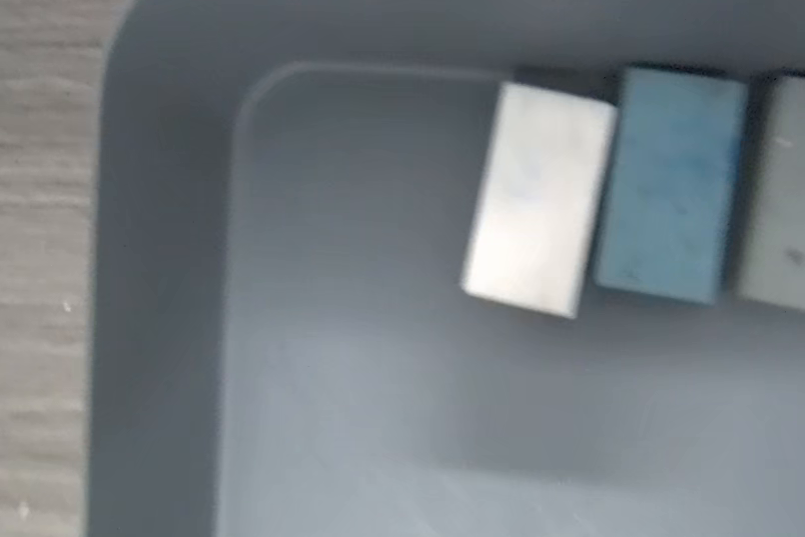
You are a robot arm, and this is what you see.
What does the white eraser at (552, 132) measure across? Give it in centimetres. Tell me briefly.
Approximately 2.6 cm.

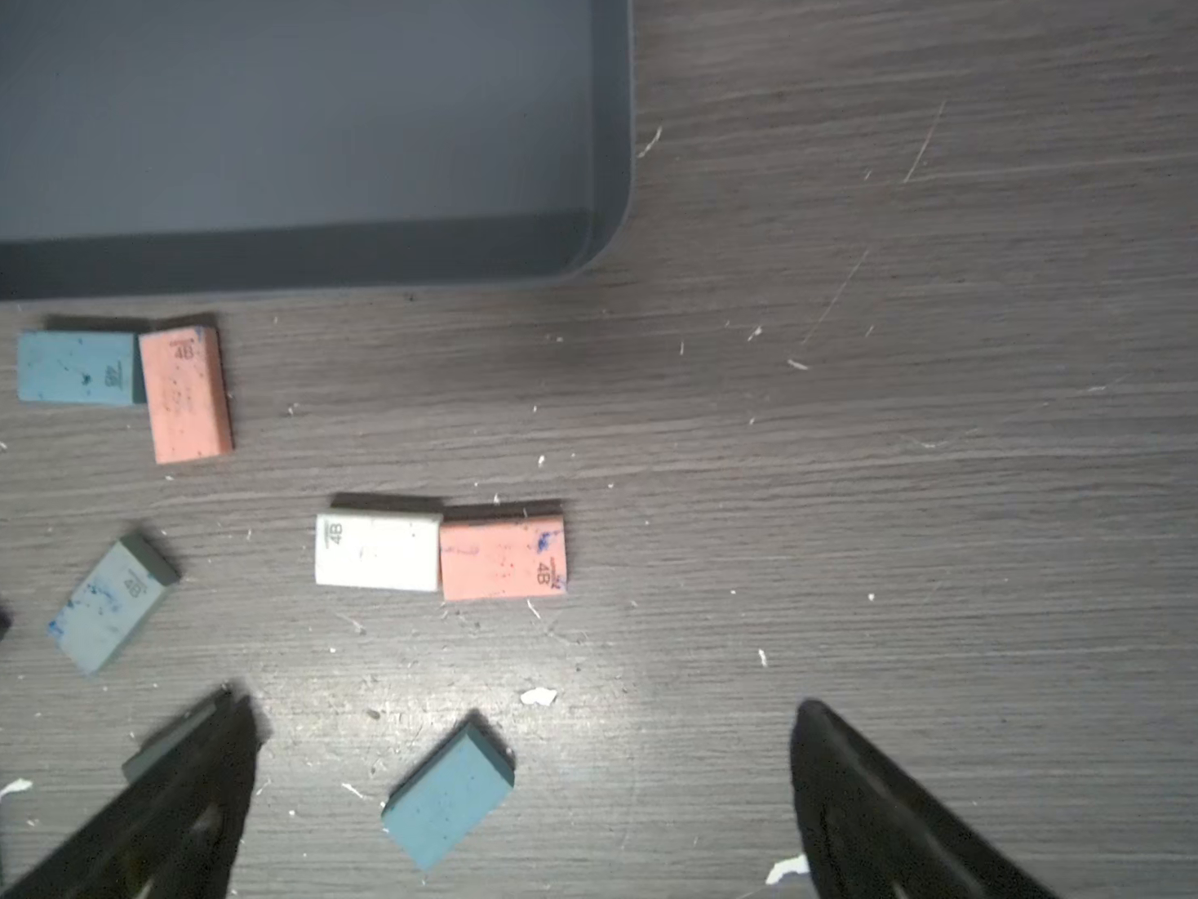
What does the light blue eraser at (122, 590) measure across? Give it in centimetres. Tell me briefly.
Approximately 2.7 cm.

